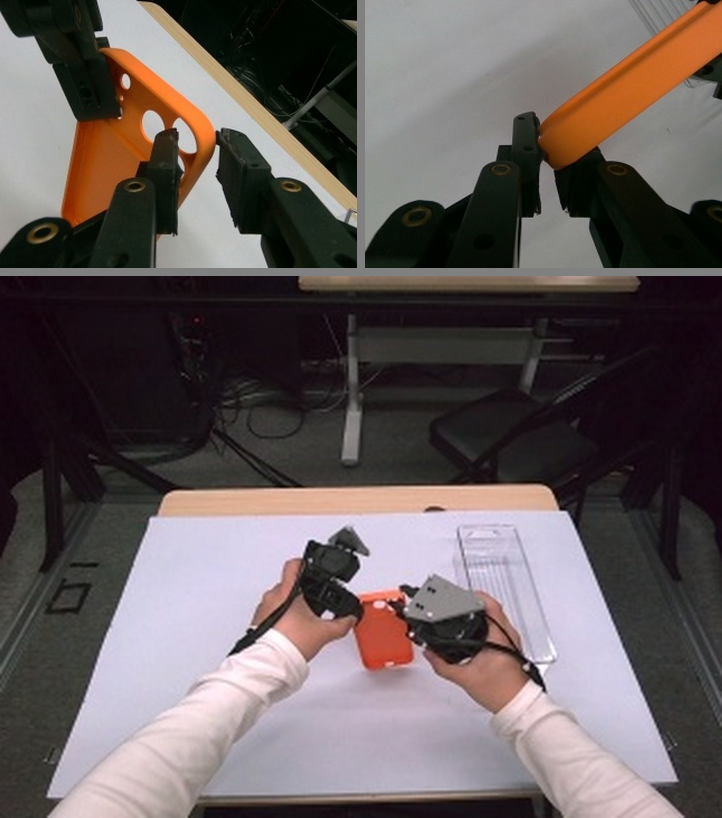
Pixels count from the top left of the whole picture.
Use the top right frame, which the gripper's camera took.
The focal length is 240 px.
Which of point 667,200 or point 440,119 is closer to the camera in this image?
point 440,119

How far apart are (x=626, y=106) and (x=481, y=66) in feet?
0.552

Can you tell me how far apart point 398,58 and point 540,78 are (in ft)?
0.423

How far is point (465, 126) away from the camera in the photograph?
21.5 cm

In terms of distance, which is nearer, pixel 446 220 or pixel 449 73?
pixel 446 220

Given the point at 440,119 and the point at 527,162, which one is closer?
the point at 527,162

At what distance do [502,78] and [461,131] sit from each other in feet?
0.202

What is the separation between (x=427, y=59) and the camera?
0.213 meters

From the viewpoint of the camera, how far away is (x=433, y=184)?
20.7 cm

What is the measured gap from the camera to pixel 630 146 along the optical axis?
24.3 centimetres

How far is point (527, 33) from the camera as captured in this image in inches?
9.12

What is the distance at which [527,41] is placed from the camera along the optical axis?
0.231 meters

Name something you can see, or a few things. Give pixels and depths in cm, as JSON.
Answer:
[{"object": "case", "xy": [640, 84], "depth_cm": 8.6}]

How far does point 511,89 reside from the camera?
0.225 meters

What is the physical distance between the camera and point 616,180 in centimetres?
7.3

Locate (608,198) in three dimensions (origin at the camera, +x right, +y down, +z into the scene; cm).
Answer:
(1.8, 1.8, 6.9)

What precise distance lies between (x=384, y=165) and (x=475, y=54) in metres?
0.128

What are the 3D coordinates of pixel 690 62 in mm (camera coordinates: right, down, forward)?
(49, -24, 83)
